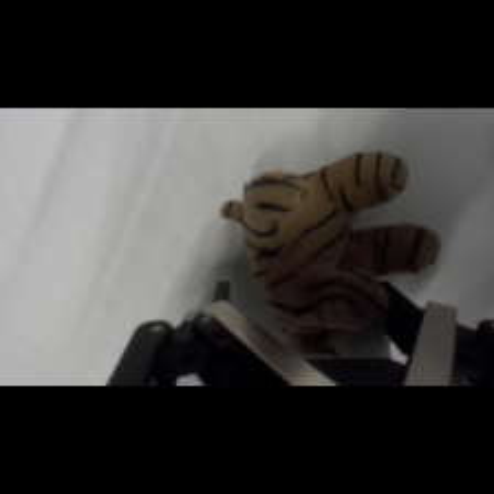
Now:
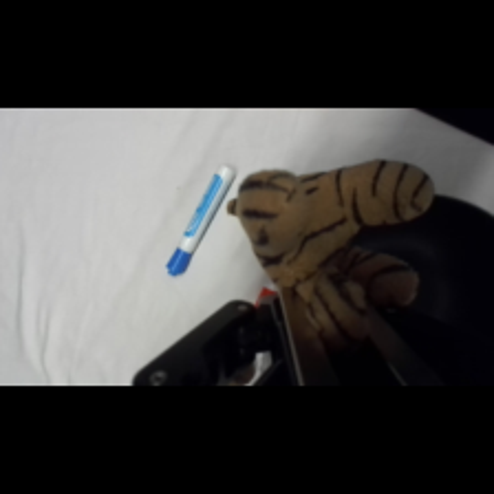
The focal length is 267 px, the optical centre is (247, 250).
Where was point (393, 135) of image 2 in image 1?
out of view
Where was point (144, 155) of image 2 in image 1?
out of view
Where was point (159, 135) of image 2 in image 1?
out of view
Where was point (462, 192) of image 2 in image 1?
out of view
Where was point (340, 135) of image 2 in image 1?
out of view
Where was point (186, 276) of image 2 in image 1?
out of view
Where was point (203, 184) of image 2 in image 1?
out of view
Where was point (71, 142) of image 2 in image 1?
out of view
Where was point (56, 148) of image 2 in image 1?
out of view
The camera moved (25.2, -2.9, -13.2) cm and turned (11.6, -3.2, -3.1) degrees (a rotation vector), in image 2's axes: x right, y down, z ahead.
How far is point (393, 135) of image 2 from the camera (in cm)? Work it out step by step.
Same point in image 1: out of view, so can't triangulate
Depth ≈ 26.3 cm
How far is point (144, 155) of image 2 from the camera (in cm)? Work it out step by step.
Same point in image 1: out of view, so can't triangulate
Depth ≈ 29.7 cm
